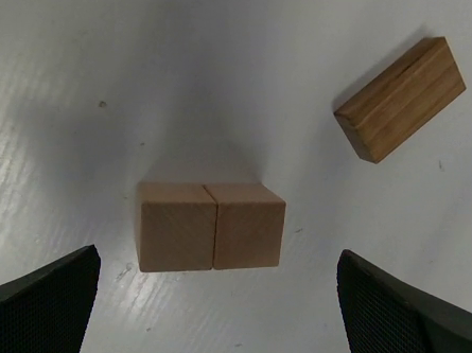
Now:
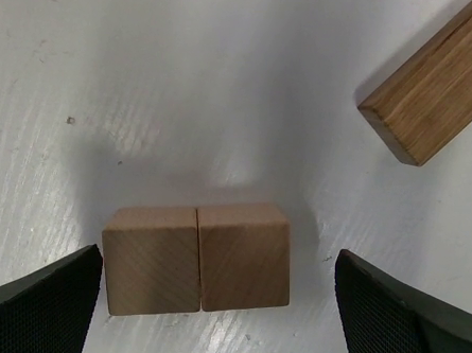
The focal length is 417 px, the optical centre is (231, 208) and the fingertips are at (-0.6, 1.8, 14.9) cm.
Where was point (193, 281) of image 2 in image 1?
[209, 246]
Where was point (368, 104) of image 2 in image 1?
[344, 113]
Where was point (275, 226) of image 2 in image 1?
[276, 205]
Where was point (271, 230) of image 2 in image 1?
[272, 208]
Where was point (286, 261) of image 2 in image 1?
[281, 232]
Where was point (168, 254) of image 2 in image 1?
[192, 224]
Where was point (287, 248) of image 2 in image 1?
[282, 223]
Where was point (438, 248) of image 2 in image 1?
[380, 226]
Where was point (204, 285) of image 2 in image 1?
[217, 249]
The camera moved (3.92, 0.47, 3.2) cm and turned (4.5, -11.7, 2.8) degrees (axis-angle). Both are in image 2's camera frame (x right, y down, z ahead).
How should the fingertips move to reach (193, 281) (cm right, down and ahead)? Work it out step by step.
In image 1: (209, 246)
Lens distortion: small
Corrected for the turn = (209, 246) rotated by (-4.5, 11.7, -2.8) degrees = (298, 279)
Disparity in x = 298 - 193 = 105 px
Pixels from centre = 298 - 231 = 67 px
Depth = (focal length × move right - pixels from centre × move ahead) / disparity = (417 × 3.92 - 67 × 3.2) / 105 = (1634.64 - 214.4) / 105 = 1420.24 / 105 = 13.5 cm
Right of the camera = (x - centre x) × depth / focal length = (193 - 231) × 13.5 / 417 = -1.2 cm
Down from the camera = (y - centre y) × depth / focal length = (281 - 208) × 13.5 / 417 = 2.4 cm
From the fingertips = (right, down, depth) - fingertips = (-1.2, 2.4, 13.5) - (-0.6, 1.8, 14.9) = (-0.6, 0.6, -1.4) cm
Is that point where the fingertips would close? yes
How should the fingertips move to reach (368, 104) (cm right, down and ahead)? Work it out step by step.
In image 1: (344, 113)
Lens distortion: small
Corrected for the turn = (344, 113) rotated by (-4.5, 11.7, -2.8) degrees = (435, 133)
Disparity in x = 435 - 368 = 67 px
Pixels from centre = 435 - 231 = 204 px
Depth = (focal length × move right - pixels from centre × move ahead) / disparity = (417 × 3.92 - 204 × 3.2) / 67 = (1634.64 - 652.8) / 67 = 981.84 / 67 = 14.7 cm
Right of the camera = (x - centre x) × depth / focal length = (368 - 231) × 14.7 / 417 = 4.8 cm
Down from the camera = (y - centre y) × depth / focal length = (104 - 208) × 14.7 / 417 = -3.7 cm
From the fingertips = (right, down, depth) - fingertips = (4.8, -3.7, 14.7) - (-0.6, 1.8, 14.9) = (5.4, -5.5, -0.2) cm
Is that point where the fingertips would close? no
